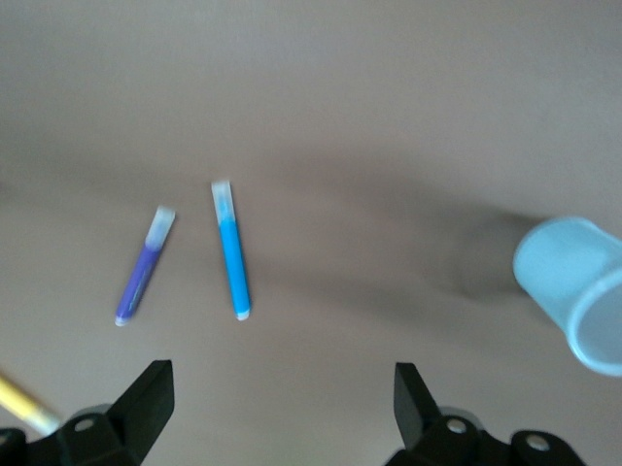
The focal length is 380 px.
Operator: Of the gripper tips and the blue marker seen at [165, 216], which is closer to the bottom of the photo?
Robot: The gripper tips
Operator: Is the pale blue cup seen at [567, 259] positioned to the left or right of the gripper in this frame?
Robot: Right
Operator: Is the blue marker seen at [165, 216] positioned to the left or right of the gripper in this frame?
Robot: Left
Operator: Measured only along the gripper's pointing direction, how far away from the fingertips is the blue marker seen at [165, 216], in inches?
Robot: About 6.9 inches
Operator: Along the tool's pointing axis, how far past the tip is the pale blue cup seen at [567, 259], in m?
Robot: About 0.122 meters
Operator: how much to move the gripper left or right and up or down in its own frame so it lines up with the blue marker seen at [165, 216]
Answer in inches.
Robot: 4.6 inches left / 2.2 inches up
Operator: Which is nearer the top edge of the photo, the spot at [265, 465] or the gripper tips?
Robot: The gripper tips
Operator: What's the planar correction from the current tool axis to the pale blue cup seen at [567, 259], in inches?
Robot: 8.1 inches right / 1.0 inches up
